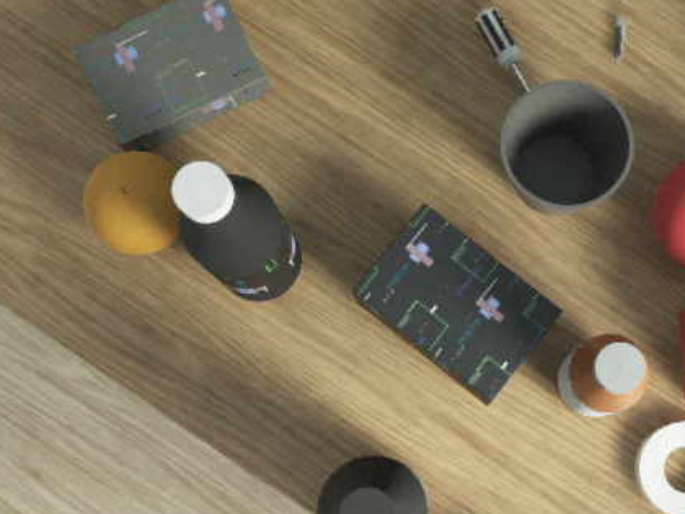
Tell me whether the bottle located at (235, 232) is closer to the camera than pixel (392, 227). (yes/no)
Yes.
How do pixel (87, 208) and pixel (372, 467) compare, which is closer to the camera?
Pixel (372, 467).
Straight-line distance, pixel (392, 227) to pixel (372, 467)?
231 mm.
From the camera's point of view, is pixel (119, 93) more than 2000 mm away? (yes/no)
No.
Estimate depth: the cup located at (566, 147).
881 mm.
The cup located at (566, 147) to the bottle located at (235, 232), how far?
287 mm.
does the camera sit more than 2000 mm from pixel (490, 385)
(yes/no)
No.
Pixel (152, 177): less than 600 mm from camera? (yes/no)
No.
